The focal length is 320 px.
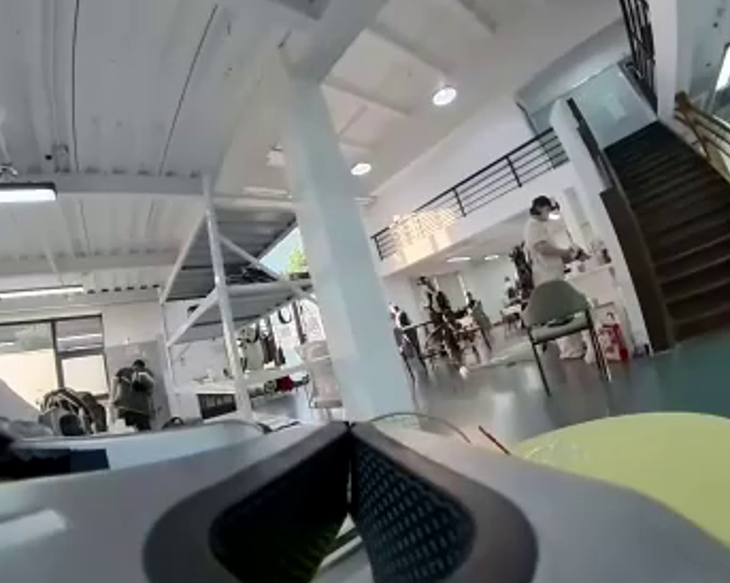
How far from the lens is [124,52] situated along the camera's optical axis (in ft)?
4.010

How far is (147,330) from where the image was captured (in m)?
4.845

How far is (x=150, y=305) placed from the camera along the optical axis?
4958mm

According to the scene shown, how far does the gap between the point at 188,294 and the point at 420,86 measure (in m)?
6.871

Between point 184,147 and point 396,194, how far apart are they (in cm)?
666.8

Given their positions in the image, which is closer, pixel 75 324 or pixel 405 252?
pixel 75 324

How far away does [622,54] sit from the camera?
15.070 feet

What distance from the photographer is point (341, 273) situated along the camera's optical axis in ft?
4.616

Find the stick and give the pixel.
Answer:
[492, 437]

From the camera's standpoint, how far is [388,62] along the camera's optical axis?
5.693 meters

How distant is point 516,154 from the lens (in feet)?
19.804

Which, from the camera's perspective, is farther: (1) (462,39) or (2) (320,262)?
(1) (462,39)

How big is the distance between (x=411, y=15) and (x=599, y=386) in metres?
6.398

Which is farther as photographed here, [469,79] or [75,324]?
[469,79]

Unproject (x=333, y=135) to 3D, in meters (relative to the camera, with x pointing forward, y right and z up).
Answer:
(1.617, -0.172, 0.846)

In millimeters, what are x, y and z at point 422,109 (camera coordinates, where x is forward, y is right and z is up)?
(7136, 1439, 4452)

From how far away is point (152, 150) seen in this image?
6.784ft

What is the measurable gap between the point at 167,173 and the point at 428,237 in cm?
588.1
